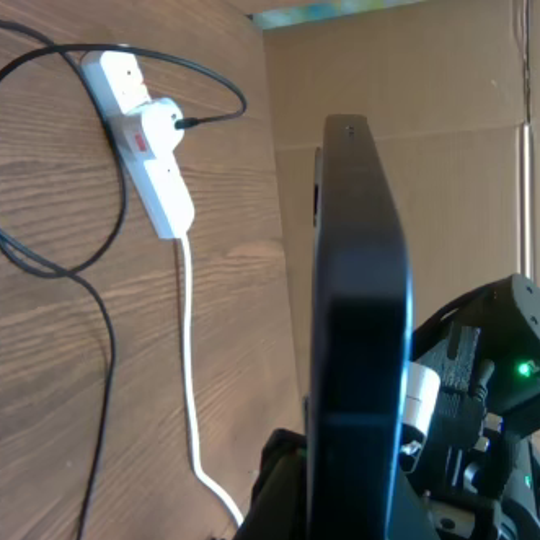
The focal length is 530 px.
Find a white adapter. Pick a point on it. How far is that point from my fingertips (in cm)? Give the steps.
Where the fingertips would meet: at (310, 482), depth: about 9.5 cm
White adapter: at (142, 116), depth: about 50.5 cm
Ahead = object depth - fingertip depth = 50.5 - 9.5 = 41.0 cm
Right of the fingertips: about -16.5 cm
Down from the fingertips: about -20.4 cm
Straight-line distance = sqrt(ahead^2 + right^2 + down^2) = sqrt(41.0^2 + (-16.5)^2 + (-20.4)^2) = 48.7 cm
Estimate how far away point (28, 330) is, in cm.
42.9
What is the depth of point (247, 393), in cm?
83.7
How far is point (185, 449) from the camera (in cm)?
65.4
